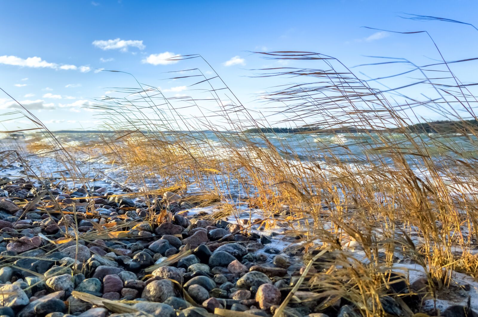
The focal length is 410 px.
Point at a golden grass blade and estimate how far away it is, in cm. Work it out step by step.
Location: (170, 259)
Endpoints: (145, 271), (192, 250)
Size in pixels = √((192 − 145)² + (271 − 250)²) = 51 px
True size ≈ 15.9 cm
Distance = focal length × true size / size in pixels = 410 × 15.9 / 51 = 127.8 cm
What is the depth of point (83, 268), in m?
1.195
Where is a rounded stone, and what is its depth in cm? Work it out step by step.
Location: (253, 279)
Endpoints: (235, 282), (269, 278)
Size in pixels = √((269 − 235)² + (282 − 278)²) = 34 px
True size ≈ 9.1 cm
Distance = focal length × true size / size in pixels = 410 × 9.1 / 34 = 109.7 cm
